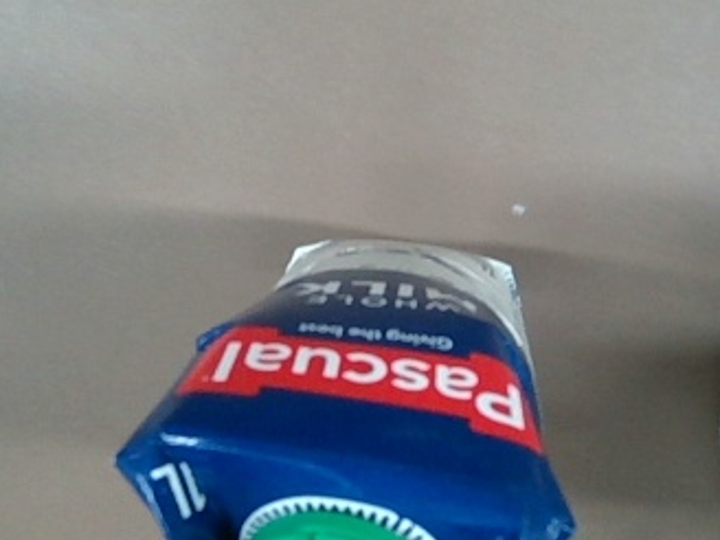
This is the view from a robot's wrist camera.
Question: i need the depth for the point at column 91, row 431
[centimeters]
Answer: About 36 cm.

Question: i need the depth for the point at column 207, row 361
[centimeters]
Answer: About 14 cm.

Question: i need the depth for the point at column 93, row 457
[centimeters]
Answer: About 36 cm.

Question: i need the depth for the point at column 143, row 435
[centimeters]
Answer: About 12 cm.

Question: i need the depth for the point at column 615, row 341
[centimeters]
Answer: About 34 cm.

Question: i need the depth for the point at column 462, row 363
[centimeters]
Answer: About 14 cm.

